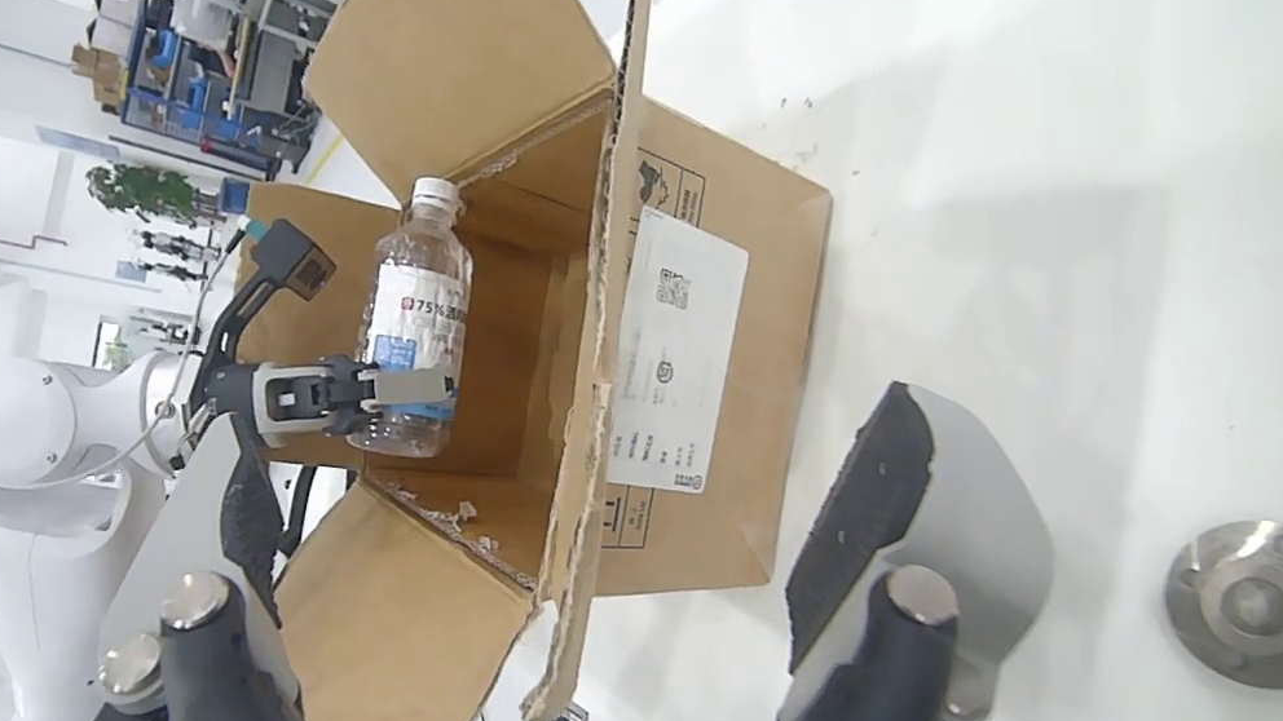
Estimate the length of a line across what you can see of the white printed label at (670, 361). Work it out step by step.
Real size: about 12.8 cm
Edges: (647, 486), (696, 227)
Size in pixels = sqrt((696 - 647)^2 + (486 - 227)^2) = 264 px
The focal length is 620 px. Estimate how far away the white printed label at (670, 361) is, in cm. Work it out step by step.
Distance from the camera = focal length * real size / size in pixels = 620 * 12.8 / 264 = 30.1 cm
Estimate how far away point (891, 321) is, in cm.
31.6
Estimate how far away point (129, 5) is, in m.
5.05
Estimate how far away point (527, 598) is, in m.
0.29
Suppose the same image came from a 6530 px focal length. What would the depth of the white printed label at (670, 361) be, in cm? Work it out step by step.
Distance from the camera = focal length * real size / size in pixels = 6530 * 12.8 / 264 = 316.6 cm
